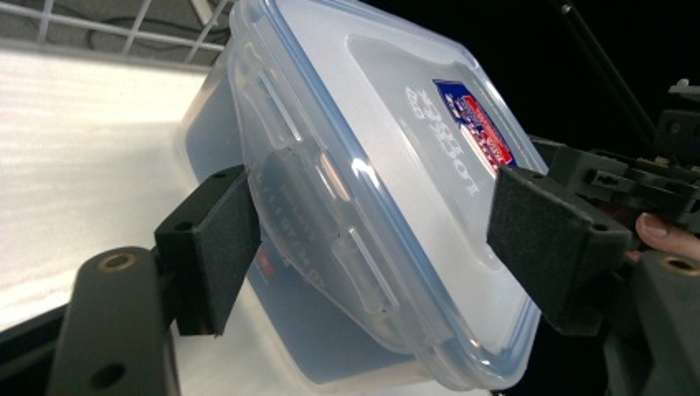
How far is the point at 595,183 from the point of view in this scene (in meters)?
0.198

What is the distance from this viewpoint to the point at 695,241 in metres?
0.208

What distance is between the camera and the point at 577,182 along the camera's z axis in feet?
0.654

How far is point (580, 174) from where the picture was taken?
19.8 cm

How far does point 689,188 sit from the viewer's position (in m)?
0.193

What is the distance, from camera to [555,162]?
201mm
